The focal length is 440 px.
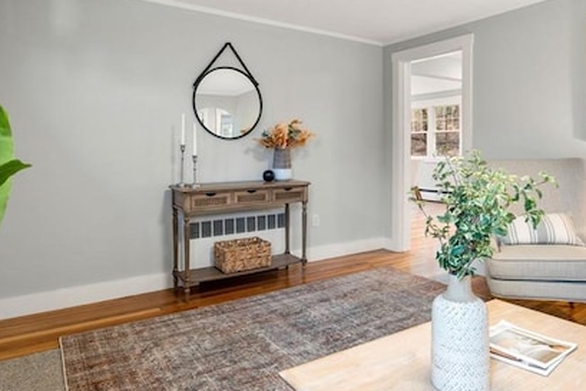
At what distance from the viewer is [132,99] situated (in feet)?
11.2

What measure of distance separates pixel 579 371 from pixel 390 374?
60 cm

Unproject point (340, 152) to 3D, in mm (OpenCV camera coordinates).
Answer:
(495, -451, 4498)

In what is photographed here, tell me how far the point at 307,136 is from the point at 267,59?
79cm

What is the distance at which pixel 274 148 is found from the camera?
397 centimetres

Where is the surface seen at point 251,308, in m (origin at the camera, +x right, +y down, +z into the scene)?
(-0.27, 0.76, 3.12)

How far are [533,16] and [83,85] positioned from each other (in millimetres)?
3427

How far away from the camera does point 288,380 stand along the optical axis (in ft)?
4.64

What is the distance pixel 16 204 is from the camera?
3.13 meters

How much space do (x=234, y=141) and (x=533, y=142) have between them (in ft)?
8.14

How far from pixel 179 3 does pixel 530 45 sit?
280cm

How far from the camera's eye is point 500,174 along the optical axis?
1.24 m

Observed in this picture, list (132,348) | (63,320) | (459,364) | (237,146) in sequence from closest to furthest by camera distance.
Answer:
(459,364), (132,348), (63,320), (237,146)

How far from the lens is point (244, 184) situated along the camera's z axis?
3.79 meters

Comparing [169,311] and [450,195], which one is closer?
[450,195]

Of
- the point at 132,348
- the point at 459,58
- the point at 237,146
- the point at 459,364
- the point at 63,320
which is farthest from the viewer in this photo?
the point at 459,58

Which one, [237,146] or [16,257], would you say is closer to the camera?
[16,257]

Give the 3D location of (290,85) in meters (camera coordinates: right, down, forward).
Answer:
(-0.02, -1.05, 4.12)

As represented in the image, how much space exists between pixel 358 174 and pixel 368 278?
1312mm

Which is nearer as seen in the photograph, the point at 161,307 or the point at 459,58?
the point at 161,307

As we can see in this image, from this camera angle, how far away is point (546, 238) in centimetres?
282

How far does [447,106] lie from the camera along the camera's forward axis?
816cm

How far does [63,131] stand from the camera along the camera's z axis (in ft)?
10.6
